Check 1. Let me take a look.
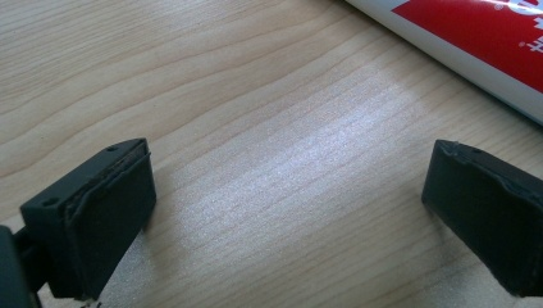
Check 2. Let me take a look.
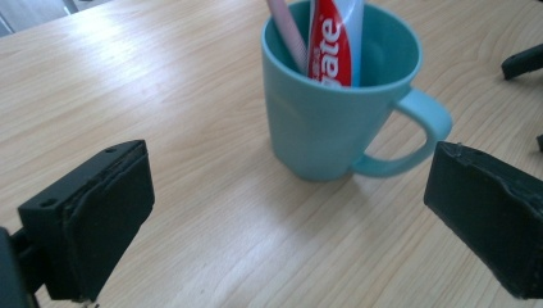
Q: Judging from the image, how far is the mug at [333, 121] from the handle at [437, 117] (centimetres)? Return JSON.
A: {"answer_cm": 4.9}
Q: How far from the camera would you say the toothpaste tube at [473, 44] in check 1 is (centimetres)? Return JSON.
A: {"answer_cm": 10.2}
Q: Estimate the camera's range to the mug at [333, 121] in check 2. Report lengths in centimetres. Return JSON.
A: {"answer_cm": 14.7}
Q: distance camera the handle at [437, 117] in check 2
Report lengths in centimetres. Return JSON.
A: {"answer_cm": 13.4}
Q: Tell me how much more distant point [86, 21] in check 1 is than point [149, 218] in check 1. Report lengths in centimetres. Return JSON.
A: {"answer_cm": 3.4}
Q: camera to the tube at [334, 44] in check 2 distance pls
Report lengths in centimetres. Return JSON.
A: {"answer_cm": 15.2}
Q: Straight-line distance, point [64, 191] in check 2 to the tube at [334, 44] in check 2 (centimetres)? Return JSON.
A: {"answer_cm": 14.0}
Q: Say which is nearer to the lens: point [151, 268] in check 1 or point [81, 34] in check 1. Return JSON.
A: {"answer": "point [151, 268] in check 1"}
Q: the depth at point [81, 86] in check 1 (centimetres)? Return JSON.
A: {"answer_cm": 11.3}
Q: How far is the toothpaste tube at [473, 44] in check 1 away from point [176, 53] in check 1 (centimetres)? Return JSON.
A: {"answer_cm": 11.8}
